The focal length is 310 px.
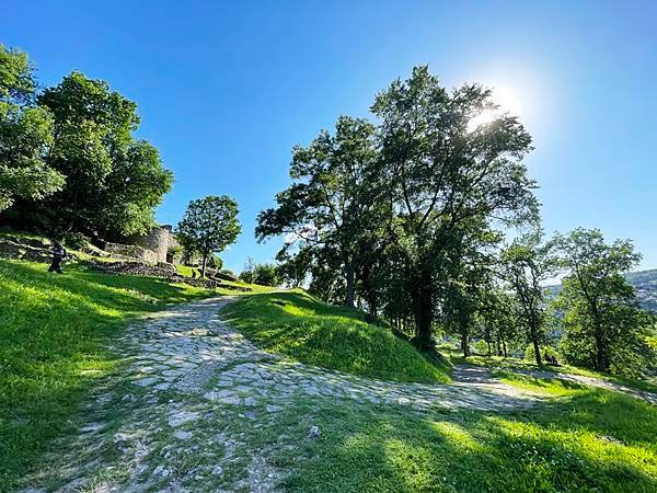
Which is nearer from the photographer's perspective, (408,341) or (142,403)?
(142,403)

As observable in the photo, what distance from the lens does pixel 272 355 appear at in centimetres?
865

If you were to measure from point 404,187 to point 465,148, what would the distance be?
4194 mm

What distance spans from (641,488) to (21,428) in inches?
263

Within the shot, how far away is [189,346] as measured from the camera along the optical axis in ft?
27.0

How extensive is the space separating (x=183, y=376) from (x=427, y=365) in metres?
9.05

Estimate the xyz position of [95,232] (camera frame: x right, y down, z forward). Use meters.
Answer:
(-23.38, -1.38, 31.20)

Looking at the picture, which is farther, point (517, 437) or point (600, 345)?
point (600, 345)

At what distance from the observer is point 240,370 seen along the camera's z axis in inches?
261

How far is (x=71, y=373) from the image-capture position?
5.34 metres

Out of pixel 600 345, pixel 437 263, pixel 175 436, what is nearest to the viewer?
pixel 175 436

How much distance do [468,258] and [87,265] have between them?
23.7 metres

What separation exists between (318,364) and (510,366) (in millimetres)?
22087

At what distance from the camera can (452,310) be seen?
1661cm

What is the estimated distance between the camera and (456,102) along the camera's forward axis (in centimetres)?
1753

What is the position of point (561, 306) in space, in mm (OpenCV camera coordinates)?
(25705, 6593, 34312)

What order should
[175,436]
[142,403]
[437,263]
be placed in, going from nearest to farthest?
[175,436] < [142,403] < [437,263]

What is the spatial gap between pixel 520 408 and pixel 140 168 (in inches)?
1315

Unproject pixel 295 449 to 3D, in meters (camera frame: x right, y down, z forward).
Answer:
(-0.36, 2.21, 3.39)

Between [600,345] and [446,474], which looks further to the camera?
[600,345]

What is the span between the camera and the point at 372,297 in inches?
971

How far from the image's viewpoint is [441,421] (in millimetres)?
4727

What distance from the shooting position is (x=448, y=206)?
19172 millimetres
